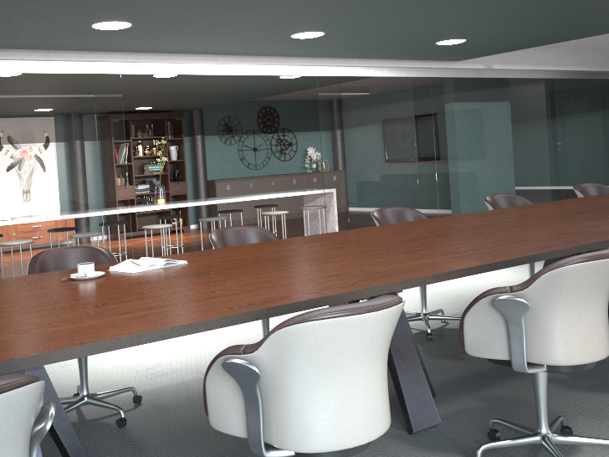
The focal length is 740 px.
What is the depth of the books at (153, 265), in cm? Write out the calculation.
Edge pixels: (112, 271), (181, 260)
Actual size ≈ 29.4 cm
Apparent size = √((181 - 112)² + (271 - 260)²) = 70 px
Depth = focal length · actual size / apparent size = 740 · 29.4 / 70 = 310.8 cm
